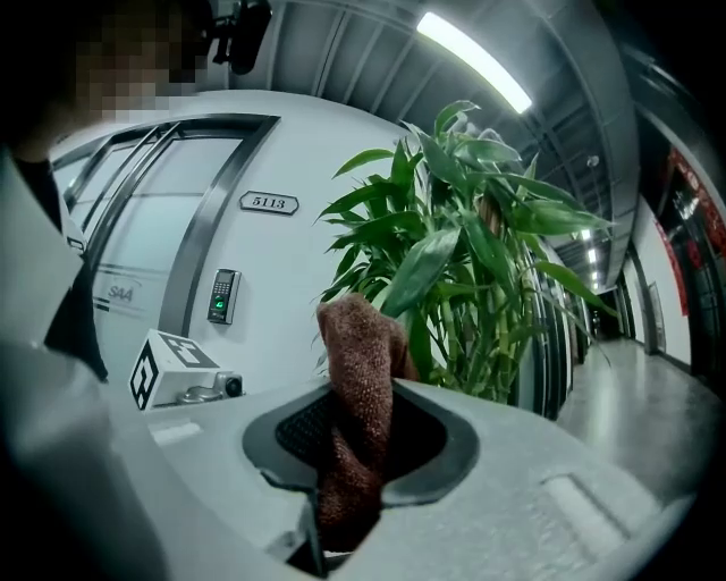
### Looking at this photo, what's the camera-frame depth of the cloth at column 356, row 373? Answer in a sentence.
The depth of the cloth at column 356, row 373 is 80 mm.

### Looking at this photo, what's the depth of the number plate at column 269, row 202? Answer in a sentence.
The depth of the number plate at column 269, row 202 is 649 mm.

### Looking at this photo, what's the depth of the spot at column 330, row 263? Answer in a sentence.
The depth of the spot at column 330, row 263 is 669 mm.

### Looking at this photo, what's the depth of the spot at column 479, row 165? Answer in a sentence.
The depth of the spot at column 479, row 165 is 194 mm.

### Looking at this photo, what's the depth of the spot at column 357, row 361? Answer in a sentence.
The depth of the spot at column 357, row 361 is 82 mm.

